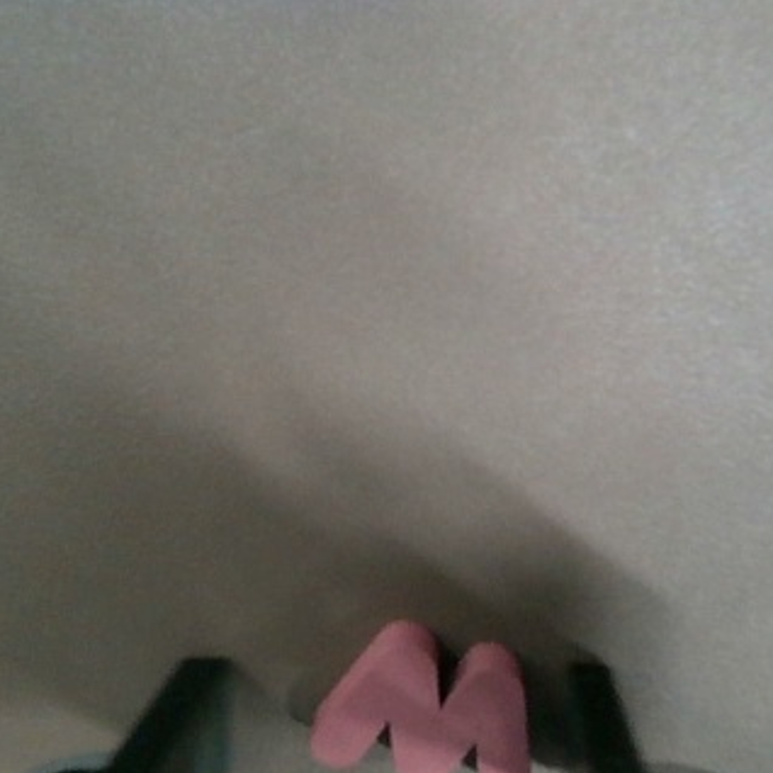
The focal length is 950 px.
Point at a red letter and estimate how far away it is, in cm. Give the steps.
Pixel: (424, 711)
Edges: (335, 685), (531, 734)
Span in the image = sqrt((531 - 335)^2 + (734 - 685)^2) = 202 px
Actual span ≈ 2.9 cm
Distance from the camera = focal length * actual span / span in the image = 950 * 2.9 / 202 = 13.6 cm
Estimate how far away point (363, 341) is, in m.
0.135
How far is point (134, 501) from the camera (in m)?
0.141
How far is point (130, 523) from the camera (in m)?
0.142
